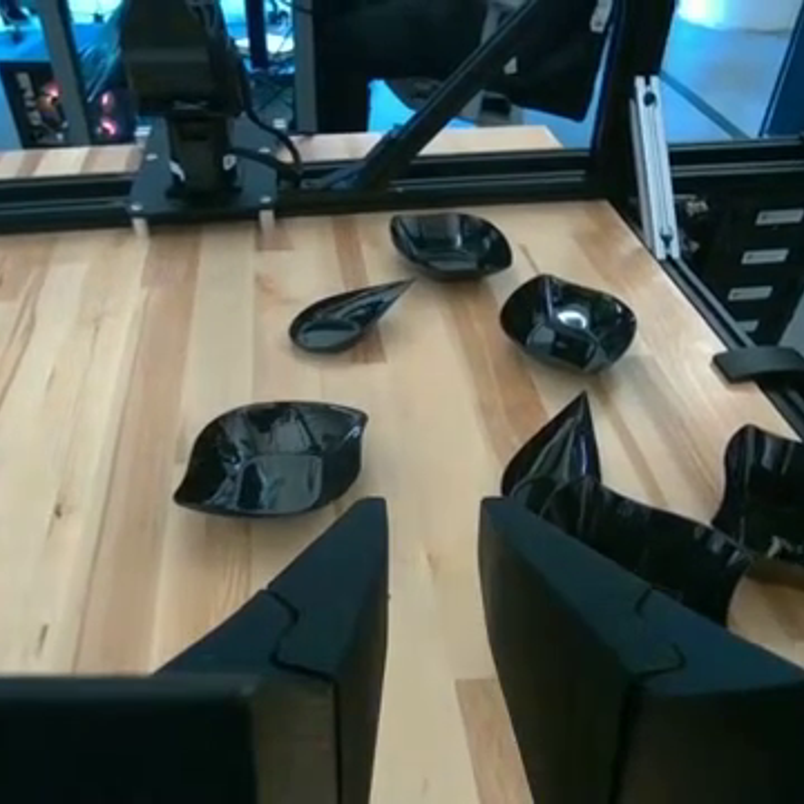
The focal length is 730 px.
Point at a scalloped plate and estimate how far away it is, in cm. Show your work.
Location: (271, 456)
Endpoints: (188, 460), (360, 460)
Span in pixels = 360 - 188 = 172 px
True span ≈ 8.9 cm
Depth = focal length * true span / span in pixels = 730 * 8.9 / 172 = 37.8 cm
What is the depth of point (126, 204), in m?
0.623
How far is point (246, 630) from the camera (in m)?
0.066
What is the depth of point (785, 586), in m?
0.342
